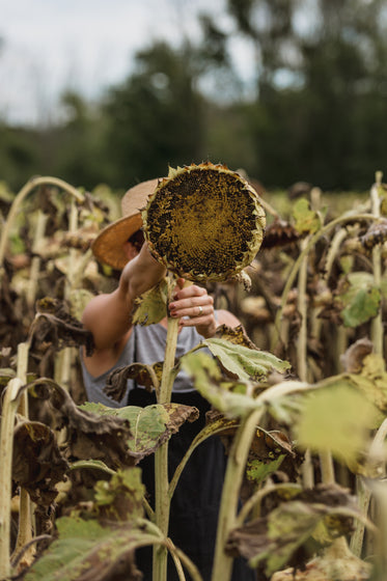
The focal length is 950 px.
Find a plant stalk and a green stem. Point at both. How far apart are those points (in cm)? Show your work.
Plant stalk: pixel (163, 453), depth ≈ 227.6 cm
Green stem: pixel (24, 494), depth ≈ 229.9 cm
Gap in the image plane ≈ 35.3 cm
Depth gap = 229.9 − 227.6 = 2.3 cm
Total distance = √(gap in the image plane² + depth gap²) = √(35.3² + 2.3²) = 35.4 cm
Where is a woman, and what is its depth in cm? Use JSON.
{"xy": [150, 351], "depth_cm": 312.4}
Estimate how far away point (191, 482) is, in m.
3.161
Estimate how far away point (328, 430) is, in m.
1.692
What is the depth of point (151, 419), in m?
2.248
